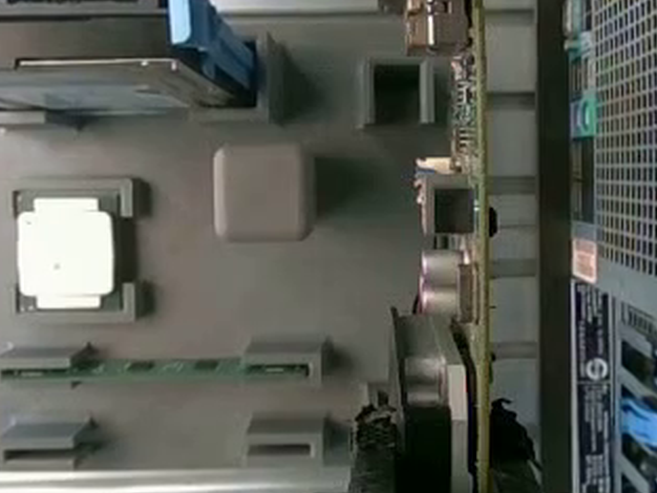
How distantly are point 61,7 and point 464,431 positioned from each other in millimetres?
176

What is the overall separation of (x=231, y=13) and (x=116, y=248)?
0.403ft

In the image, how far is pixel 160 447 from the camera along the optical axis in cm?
40.8

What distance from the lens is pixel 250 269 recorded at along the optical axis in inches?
15.69

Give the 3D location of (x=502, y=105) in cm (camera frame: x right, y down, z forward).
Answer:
(8.4, -6.8, 38.9)

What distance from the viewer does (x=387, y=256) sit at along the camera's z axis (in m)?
0.396

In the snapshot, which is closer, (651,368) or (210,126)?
(651,368)

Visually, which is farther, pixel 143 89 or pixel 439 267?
pixel 143 89

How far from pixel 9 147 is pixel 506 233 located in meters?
0.239

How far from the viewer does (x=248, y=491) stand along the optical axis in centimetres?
40.9

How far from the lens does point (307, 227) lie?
0.260 meters

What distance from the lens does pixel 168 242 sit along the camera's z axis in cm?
39.8

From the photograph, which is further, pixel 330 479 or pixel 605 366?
pixel 330 479

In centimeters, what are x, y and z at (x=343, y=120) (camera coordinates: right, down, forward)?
(0.7, -6.0, 39.1)

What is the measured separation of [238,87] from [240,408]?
0.158 meters

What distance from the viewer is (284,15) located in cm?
39.2

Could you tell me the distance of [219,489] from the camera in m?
0.410
